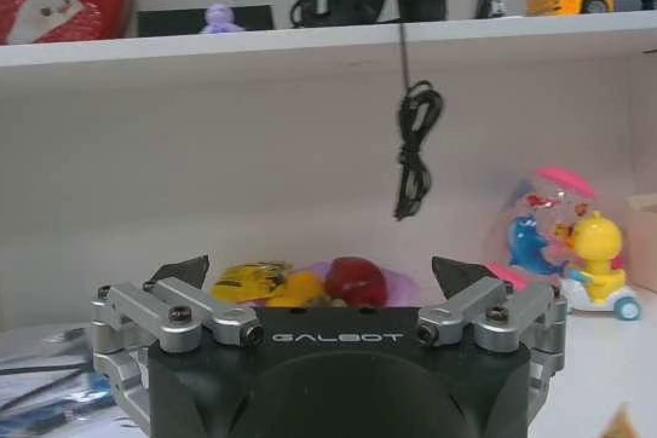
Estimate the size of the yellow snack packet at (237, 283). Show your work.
True size: about 8.5 cm
Opposite edges: (213, 287), (284, 277)
Size in pixels = sqrt((284 - 213)^2 + (287 - 277)^2) = 72 px
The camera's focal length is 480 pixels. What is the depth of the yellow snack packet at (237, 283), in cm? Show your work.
Depth = focal length * true size / size in pixels = 480 * 8.5 / 72 = 56.7 cm
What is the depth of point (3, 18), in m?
0.543
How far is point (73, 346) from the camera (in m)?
0.512
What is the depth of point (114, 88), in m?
0.600
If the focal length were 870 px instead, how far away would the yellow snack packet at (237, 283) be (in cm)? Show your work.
Depth = focal length * true size / size in pixels = 870 * 8.5 / 72 = 102.7 cm
